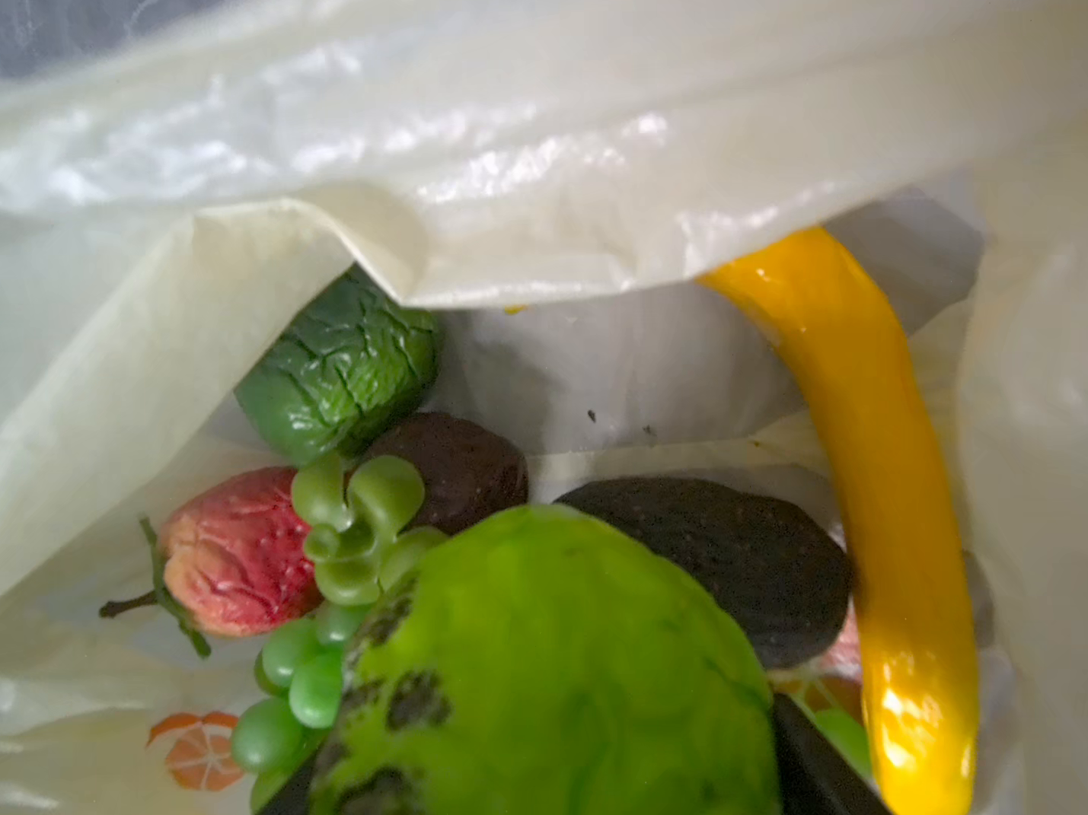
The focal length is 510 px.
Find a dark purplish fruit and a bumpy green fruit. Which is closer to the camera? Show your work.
Dark purplish fruit: pixel (751, 546), depth ≈ 12.5 cm
Bumpy green fruit: pixel (461, 768), depth ≈ 5.3 cm
Depths: 5.3 < 12.5
Closer to the camera: bumpy green fruit
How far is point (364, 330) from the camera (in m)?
0.140
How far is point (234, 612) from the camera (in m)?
0.151
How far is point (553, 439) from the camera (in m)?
0.179
